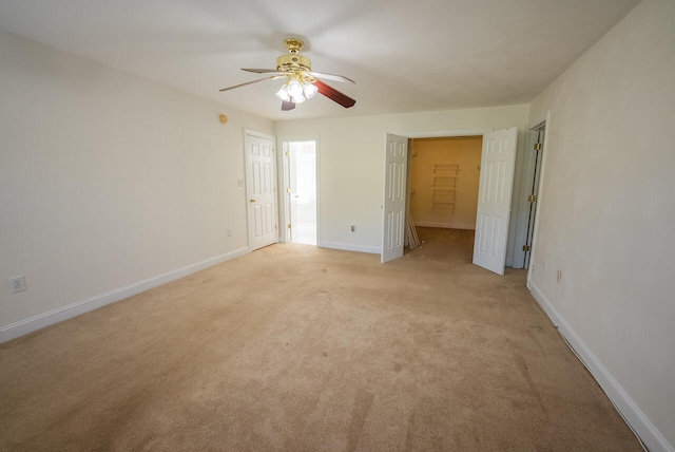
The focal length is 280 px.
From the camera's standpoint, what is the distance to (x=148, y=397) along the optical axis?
1.71 metres

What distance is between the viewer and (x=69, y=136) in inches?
99.1

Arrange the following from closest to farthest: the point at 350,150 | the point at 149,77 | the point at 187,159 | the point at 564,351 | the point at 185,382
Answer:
the point at 185,382 < the point at 564,351 < the point at 149,77 < the point at 187,159 < the point at 350,150

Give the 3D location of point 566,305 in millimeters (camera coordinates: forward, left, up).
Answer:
(2396, -1988, -690)

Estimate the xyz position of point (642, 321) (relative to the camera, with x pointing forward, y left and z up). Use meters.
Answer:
(1.50, -1.66, -0.52)

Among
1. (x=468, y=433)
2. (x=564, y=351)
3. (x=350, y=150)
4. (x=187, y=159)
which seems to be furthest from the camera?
(x=350, y=150)

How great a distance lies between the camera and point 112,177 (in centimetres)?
286

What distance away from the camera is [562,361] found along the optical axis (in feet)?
6.73

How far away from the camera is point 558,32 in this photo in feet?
6.59

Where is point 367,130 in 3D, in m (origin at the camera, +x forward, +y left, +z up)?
(4.80, -0.52, 1.66)

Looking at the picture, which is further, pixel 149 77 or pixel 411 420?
pixel 149 77

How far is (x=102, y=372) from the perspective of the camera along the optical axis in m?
1.93

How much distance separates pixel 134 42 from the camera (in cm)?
225

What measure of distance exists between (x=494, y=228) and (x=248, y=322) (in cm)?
350

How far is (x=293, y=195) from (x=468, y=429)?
235 inches

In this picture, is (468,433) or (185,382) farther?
(185,382)

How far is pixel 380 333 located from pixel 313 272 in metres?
1.70

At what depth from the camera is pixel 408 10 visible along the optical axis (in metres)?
1.77

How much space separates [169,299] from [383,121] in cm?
404

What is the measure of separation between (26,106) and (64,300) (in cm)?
171

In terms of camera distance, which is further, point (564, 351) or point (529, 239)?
point (529, 239)

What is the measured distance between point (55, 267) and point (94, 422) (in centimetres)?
172

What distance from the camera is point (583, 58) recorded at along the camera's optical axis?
7.78ft
